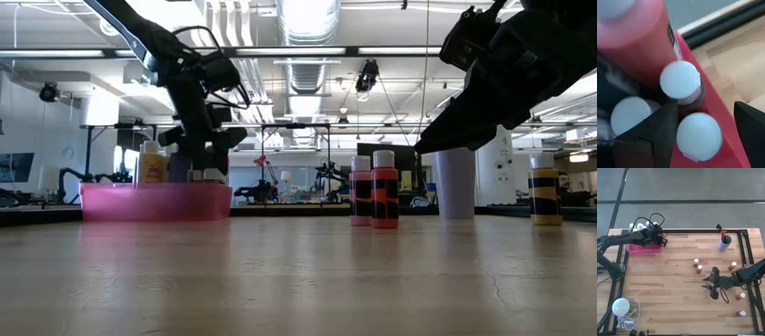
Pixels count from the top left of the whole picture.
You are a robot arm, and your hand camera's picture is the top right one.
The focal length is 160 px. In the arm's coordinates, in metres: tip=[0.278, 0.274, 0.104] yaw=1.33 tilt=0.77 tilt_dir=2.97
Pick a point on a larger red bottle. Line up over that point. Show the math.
Larger red bottle: pixel (637, 35)
Going straight down, the gripper lands at: (706, 117)
Error right in the picture ≈ -0.034 m
Error up in the picture ≈ 0.026 m
Picture right, in the arm's axes = (cos(yaw), sin(yaw)) = (cos(1.33), sin(1.33)) = (0.238, 0.971)
Picture up, in the arm's axes = (-sin(yaw), cos(yaw)) = (-0.971, 0.238)
Move = error right × picture right + error up × picture up = -0.034 × (0.238, 0.971) + 0.026 × (-0.971, 0.238) = (-0.033, -0.027) m
New position = tip + move = (0.278, 0.274) + (-0.033, -0.027) = (0.245, 0.247) m
Distance to move = √((-0.033)² + (-0.027)²) = 0.043 m
Lined up before moving (within 0.02 m)? 0.043 ≥ 0.02, so no
